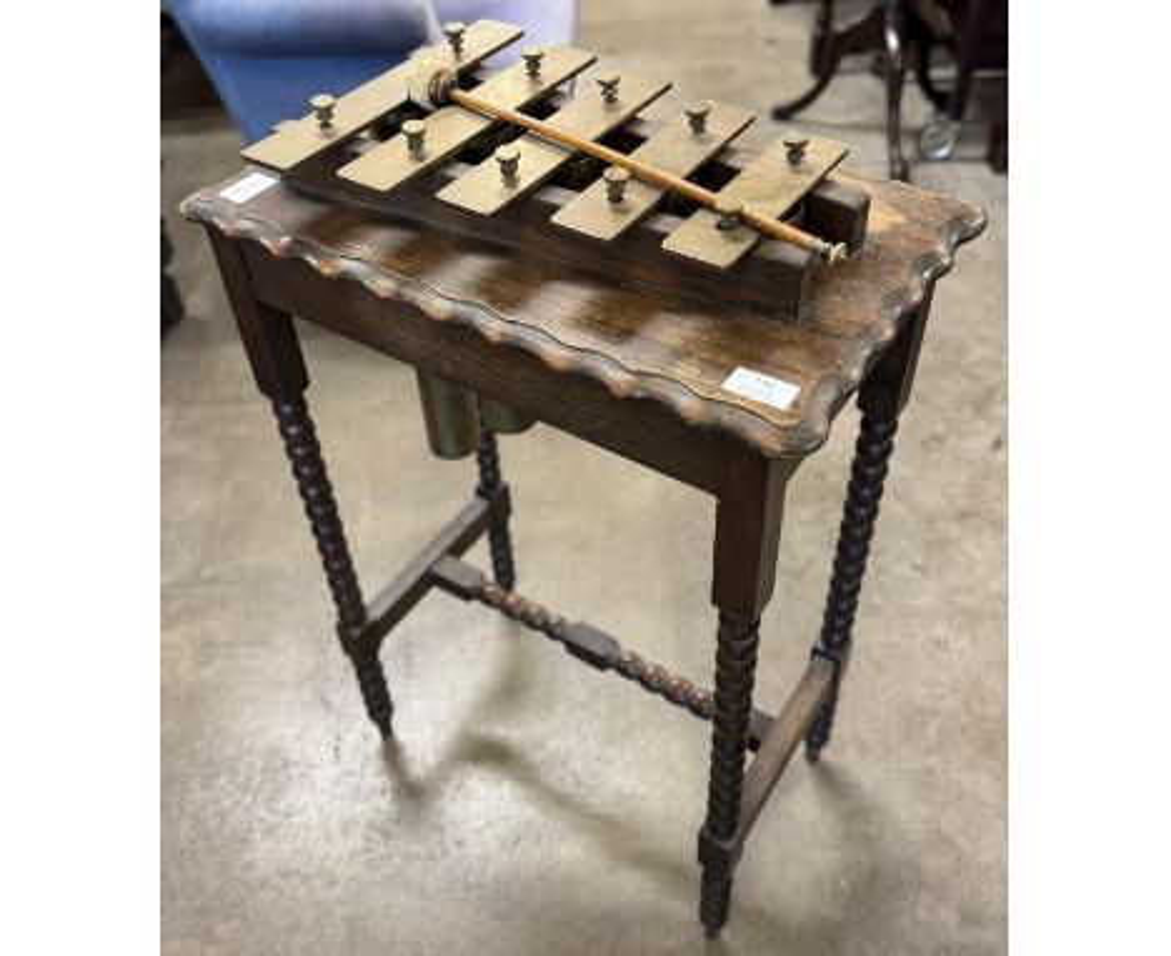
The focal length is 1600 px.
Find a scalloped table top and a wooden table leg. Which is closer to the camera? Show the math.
Scalloped table top: pixel (626, 314), depth ~ 126.2 cm
Wooden table leg: pixel (309, 464), depth ~ 159.2 cm
Depths: 126.2 < 159.2
Answer: scalloped table top
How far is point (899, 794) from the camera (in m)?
1.839
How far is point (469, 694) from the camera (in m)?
1.977
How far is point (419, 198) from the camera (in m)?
1.340
